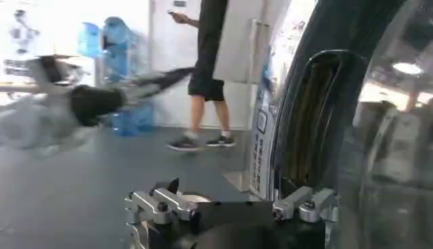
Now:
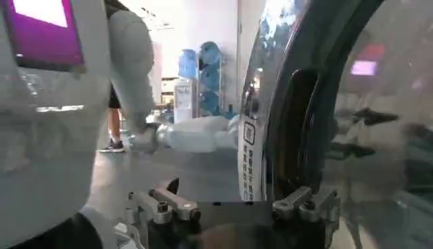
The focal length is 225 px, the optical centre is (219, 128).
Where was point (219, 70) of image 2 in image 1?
[127, 52]
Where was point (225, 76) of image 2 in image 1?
[136, 60]
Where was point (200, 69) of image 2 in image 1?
[104, 48]
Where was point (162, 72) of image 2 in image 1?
[57, 48]
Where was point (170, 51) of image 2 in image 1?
[65, 23]
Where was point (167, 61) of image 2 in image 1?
[62, 34]
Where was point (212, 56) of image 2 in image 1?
[119, 34]
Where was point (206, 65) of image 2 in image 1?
[112, 45]
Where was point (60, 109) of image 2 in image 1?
out of view
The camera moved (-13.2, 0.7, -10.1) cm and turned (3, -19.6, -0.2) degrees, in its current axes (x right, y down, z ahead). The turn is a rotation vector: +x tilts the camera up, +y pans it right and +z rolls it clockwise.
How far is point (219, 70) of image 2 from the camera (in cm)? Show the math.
Match in image 1: (127, 52)
Lens distortion: small
Without the rotation = (127, 52) rotated by (-3, 19.6, 0.2) degrees = (210, 70)
Disparity in x = 210 - 219 = -9 px, too small to triangulate
Estimated depth ≈ 322.5 cm
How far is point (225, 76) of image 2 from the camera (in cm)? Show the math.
Match in image 1: (136, 60)
Lens distortion: small
Without the rotation = (136, 60) rotated by (-3, 19.6, 0.2) degrees = (217, 76)
Disparity in x = 217 - 225 = -8 px, too small to triangulate
Estimated depth ≈ 357.0 cm
